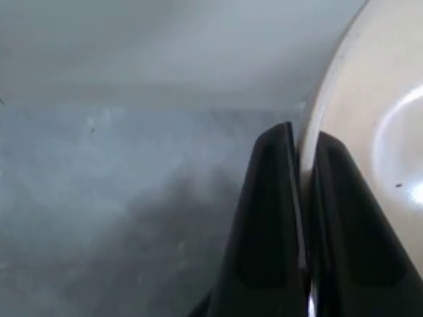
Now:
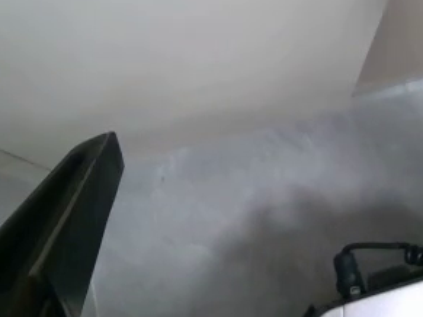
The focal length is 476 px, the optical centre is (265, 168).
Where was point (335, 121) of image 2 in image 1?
[266, 117]
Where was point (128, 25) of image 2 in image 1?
[173, 3]
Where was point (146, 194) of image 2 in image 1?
[73, 140]
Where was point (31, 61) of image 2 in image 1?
[69, 5]
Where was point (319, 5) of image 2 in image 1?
[322, 32]
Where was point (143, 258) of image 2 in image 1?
[55, 202]
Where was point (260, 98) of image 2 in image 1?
[226, 84]
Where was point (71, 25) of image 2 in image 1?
out of view
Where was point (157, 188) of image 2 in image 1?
[86, 137]
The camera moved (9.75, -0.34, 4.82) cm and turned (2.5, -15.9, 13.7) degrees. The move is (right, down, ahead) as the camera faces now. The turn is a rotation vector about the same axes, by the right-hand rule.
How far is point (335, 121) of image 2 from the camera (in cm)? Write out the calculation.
In image 1: (266, 117)
Lens distortion: small
With the camera's turn undone = (266, 117) rotated by (-2.5, 15.9, -13.7) degrees = (390, 121)
Disparity in x = 390 - 335 = 55 px
Pixels from centre = 390 - 265 = 125 px
Depth = (focal length * move right - pixels from centre * move ahead) / disparity = (476 * 9.75 - 125 * 4.82) / 55 = (4641 - 602.5) / 55 = 4038.5 / 55 = 73.4 cm
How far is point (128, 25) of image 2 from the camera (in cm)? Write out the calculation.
In image 1: (173, 3)
Lens distortion: small
With the camera's turn undone = (173, 3) rotated by (-2.5, 15.9, -13.7) degrees = (273, 40)
Disparity in x = 273 - 128 = 145 px
Pixels from centre = 273 - 265 = 8 px
Depth = (focal length * move right - pixels from centre * move ahead) / disparity = (476 * 9.75 - 8 * 4.82) / 145 = (4641 - 38.56) / 145 = 4602.44 / 145 = 31.7 cm
